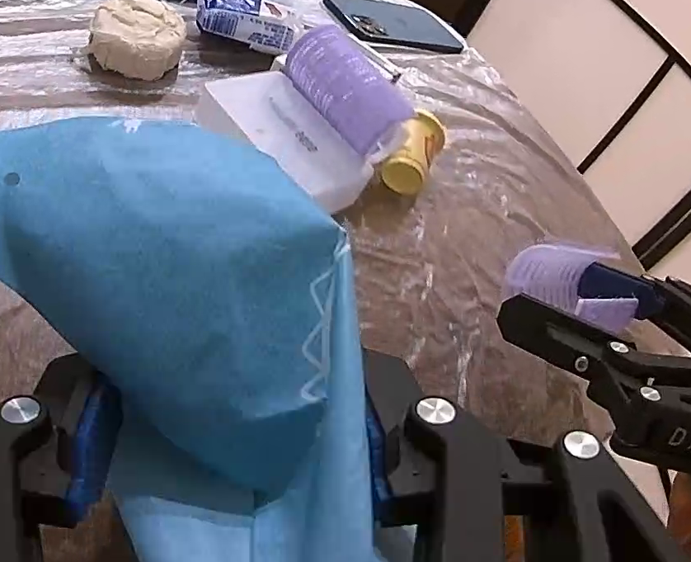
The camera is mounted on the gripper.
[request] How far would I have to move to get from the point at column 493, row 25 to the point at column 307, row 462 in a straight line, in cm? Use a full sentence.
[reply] From the point at column 493, row 25 to the point at column 307, row 462 it is 130.5 centimetres.
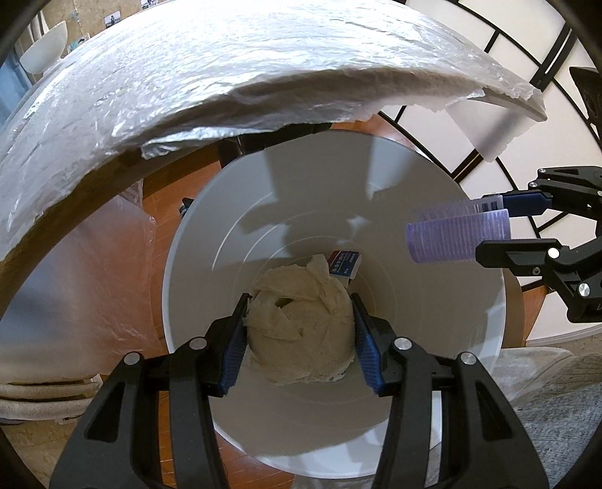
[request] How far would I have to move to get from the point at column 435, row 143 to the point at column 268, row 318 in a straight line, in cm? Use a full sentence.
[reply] From the point at column 435, row 143 to the point at column 268, row 318 it is 132.4 centimetres.
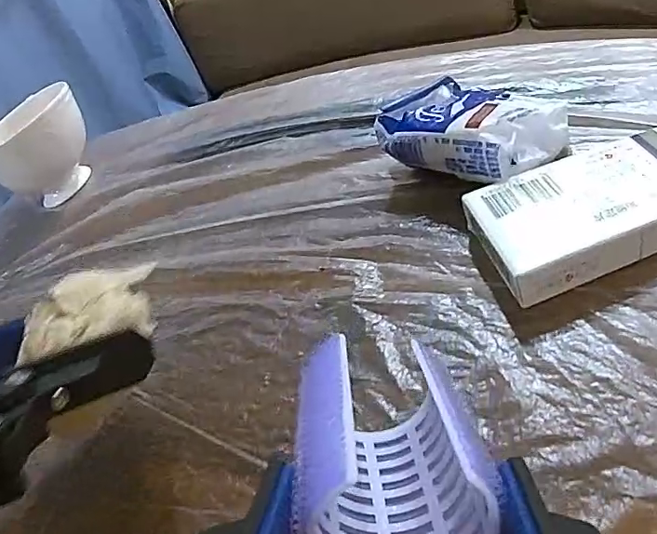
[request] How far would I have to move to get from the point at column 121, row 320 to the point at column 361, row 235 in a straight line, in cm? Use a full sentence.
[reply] From the point at column 121, row 320 to the point at column 361, row 235 it is 11.4 centimetres.
